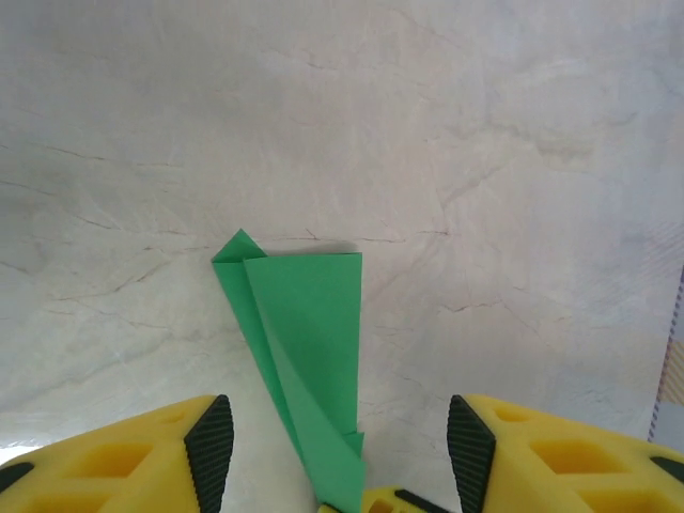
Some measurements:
Measured point to point, the spot at (x=226, y=70) and the paper plane seen at (x=311, y=332) are 124 mm apart.
The paper plane seen at (x=311, y=332) is at a depth of 208 mm.
The spot at (x=154, y=341) has a depth from the camera of 165 mm.
The depth offset of the spot at (x=395, y=70) relative to the spot at (x=221, y=45) is 55 mm.
Weighing the spot at (x=156, y=87) against the spot at (x=133, y=450) for camera distance, the nearer is the spot at (x=133, y=450).
